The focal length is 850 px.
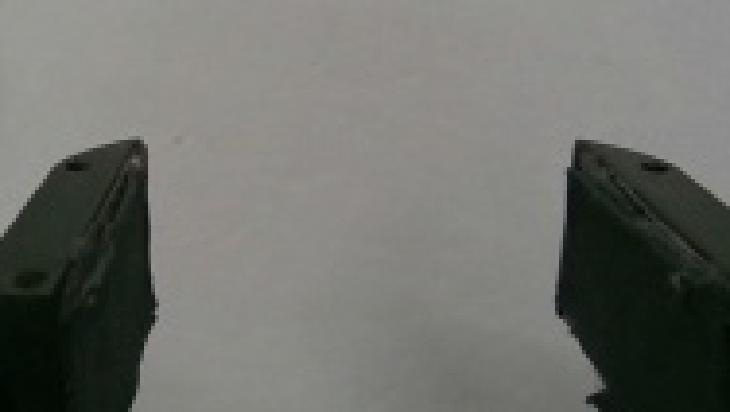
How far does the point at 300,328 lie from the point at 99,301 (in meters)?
0.063

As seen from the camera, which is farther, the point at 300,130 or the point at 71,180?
the point at 300,130

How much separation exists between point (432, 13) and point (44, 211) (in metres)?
0.104

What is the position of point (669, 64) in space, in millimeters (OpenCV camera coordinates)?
(54, -26, 155)

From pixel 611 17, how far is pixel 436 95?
37 millimetres

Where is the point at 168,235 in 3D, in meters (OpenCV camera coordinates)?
(-0.033, 0.005, 0.141)

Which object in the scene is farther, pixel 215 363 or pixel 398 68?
pixel 398 68

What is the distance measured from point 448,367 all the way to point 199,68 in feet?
0.239

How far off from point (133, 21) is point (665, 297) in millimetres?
121

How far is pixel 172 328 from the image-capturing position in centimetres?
13.3

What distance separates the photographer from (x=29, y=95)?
0.513 feet

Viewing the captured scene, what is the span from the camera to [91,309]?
0.229 feet

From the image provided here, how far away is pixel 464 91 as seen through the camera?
15.4cm

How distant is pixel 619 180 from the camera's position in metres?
0.090

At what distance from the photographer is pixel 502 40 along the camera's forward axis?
0.522ft

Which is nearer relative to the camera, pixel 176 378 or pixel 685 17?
pixel 176 378

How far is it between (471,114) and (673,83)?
36 millimetres

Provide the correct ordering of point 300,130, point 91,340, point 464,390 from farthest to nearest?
point 300,130 > point 464,390 > point 91,340

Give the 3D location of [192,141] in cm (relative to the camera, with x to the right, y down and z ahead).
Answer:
(-3.1, -1.2, 15.0)

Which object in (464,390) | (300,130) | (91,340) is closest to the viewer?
(91,340)

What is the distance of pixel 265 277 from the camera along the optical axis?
0.137m

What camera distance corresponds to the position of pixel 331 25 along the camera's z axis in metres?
0.162

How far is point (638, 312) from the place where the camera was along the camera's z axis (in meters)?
0.084
